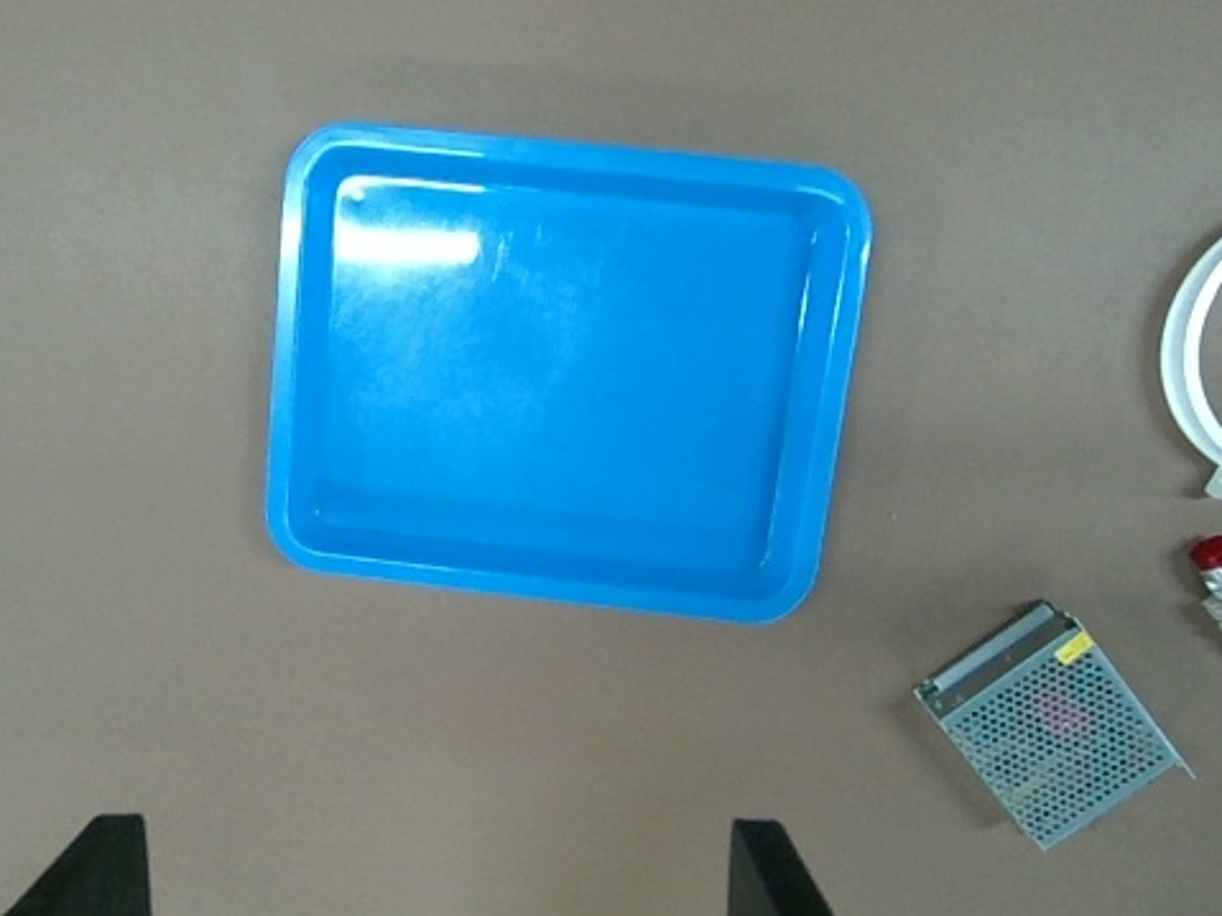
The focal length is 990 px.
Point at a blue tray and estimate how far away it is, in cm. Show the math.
Position in the image: (562, 381)
Endpoints: (277, 342), (843, 400)
Apparent size = sqrt((843 - 277)^2 + (400 - 342)^2) = 569 px
Real size ≈ 33.1 cm
Depth = focal length * real size / apparent size = 990 * 33.1 / 569 = 57.6 cm
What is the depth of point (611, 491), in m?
0.614
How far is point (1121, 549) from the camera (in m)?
0.603
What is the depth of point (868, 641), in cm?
62.3
